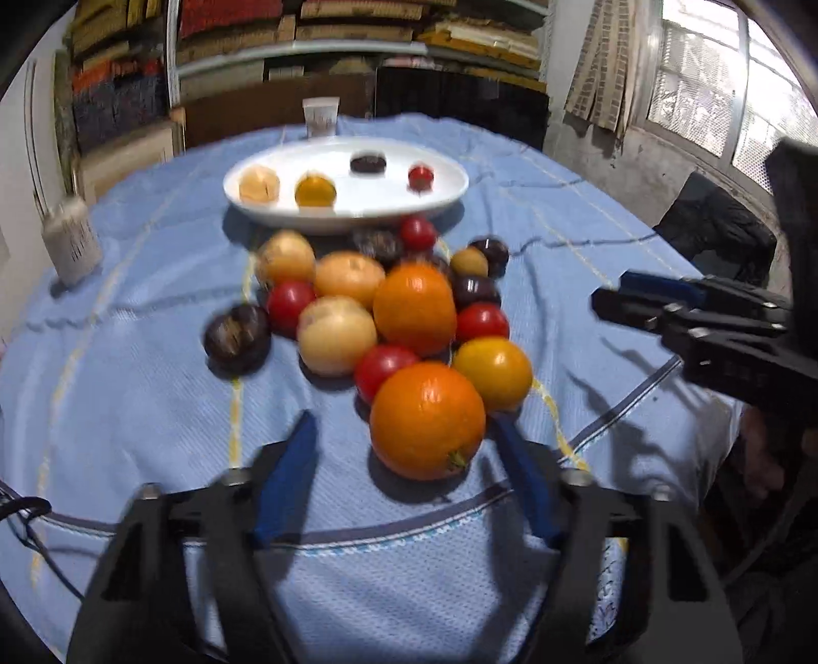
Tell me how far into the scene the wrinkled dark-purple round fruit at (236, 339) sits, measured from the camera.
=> 147 mm.
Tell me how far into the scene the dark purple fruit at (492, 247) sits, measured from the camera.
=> 221 mm.
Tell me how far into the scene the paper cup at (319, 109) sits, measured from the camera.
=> 459 mm.
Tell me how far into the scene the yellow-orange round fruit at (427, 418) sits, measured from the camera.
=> 106 mm.
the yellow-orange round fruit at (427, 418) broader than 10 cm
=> No.
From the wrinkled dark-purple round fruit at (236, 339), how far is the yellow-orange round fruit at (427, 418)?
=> 106 mm.
